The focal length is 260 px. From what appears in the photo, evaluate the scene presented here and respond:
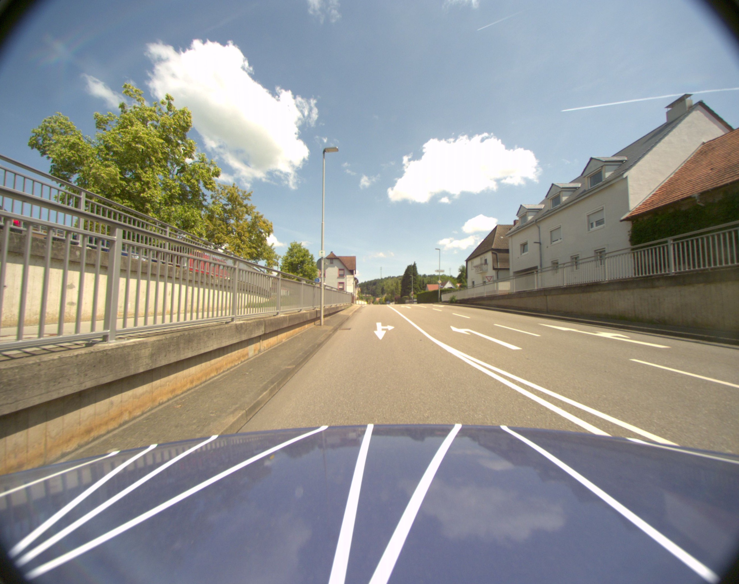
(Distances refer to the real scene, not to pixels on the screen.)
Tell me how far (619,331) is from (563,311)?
4486 mm

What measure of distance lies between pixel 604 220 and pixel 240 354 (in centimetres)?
2449

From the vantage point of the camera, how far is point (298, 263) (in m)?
35.6

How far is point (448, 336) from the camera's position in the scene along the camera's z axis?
30.8 feet

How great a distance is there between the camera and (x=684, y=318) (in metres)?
8.29

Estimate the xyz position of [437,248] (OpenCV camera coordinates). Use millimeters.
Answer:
(10020, -6984, 39240)

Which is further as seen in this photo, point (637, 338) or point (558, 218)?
point (558, 218)

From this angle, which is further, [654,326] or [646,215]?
[646,215]

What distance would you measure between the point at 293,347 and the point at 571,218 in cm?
2443

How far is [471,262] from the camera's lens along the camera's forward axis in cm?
4084

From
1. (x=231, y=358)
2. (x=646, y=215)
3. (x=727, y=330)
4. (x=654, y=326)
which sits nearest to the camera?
(x=231, y=358)

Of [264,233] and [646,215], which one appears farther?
[264,233]

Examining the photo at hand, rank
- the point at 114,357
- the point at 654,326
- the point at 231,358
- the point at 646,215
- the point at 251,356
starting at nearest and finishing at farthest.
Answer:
the point at 114,357, the point at 231,358, the point at 251,356, the point at 654,326, the point at 646,215

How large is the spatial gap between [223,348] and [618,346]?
31.9ft

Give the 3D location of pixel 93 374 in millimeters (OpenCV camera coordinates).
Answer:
(-2606, 749, 2442)

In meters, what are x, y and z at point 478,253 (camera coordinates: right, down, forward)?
(15.84, -6.14, 38.26)

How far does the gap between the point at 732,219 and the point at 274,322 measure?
20.1m

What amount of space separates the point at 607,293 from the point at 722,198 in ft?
26.4

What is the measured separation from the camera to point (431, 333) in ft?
34.3

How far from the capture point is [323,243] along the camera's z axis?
11791 millimetres

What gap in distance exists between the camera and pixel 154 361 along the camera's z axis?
3097mm

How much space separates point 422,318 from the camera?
15677 mm

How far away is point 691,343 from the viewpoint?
282 inches
